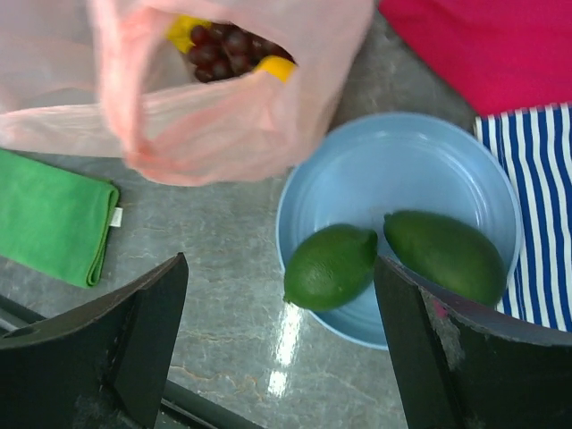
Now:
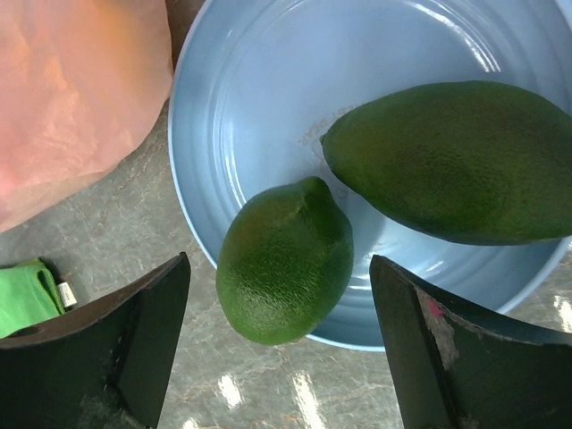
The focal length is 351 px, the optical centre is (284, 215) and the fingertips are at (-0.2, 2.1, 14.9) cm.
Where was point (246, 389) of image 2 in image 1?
[229, 346]
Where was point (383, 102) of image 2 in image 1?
[430, 215]
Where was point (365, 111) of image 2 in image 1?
[419, 214]
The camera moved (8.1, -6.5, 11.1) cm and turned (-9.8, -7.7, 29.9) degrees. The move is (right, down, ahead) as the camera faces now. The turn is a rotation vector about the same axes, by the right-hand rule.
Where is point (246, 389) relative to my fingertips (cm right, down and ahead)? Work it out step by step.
Same point in image 1: (229, 346)
Lens distortion: small
Without the rotation = (229, 346) rotated by (9.8, 7.7, -29.9) degrees = (330, 281)
Shift in y = 281 - 389 = -108 px
Pixels from centre = 281 - 215 = 66 px
Depth = (focal length * move down - pixels from centre * move ahead) / shift = (351 * (-6.5) - 66 * 11.1) / (-108) = (-2281.5 - 732.6) / (-108) = -3014.1 / (-108) = 27.9 cm
Right of the camera ≈ -3.1 cm
Down from the camera ≈ 14.0 cm
Offset = (right, down, depth) - fingertips = (-3.1, 14.0, 27.9) - (-0.2, 2.1, 14.9) = (-2.9, 11.9, 13.0) cm
Is that point where the fingertips would close? no
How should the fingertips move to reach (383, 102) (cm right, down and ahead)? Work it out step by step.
Same point in image 1: (430, 215)
Lens distortion: small
Without the rotation = (430, 215) rotated by (9.8, 7.7, -29.9) degrees = (455, 61)
Shift in x = 455 - 383 = 72 px
Pixels from centre = 455 - 284 = 171 px
Depth = (focal length * move right - pixels from centre * move ahead) / shift = (351 * 8.1 - 171 * 11.1) / 72 = (2843.1 - 1898.1) / 72 = 945 / 72 = 13.1 cm
Right of the camera = (x - centre x) * depth / focal length = (383 - 284) * 13.1 / 351 = 3.7 cm
Down from the camera = (y - centre y) * depth / focal length = (102 - 215) * 13.1 / 351 = -4.2 cm
Offset = (right, down, depth) - fingertips = (3.7, -4.2, 13.1) - (-0.2, 2.1, 14.9) = (3.9, -6.3, -1.8) cm
Is that point where the fingertips would close? no
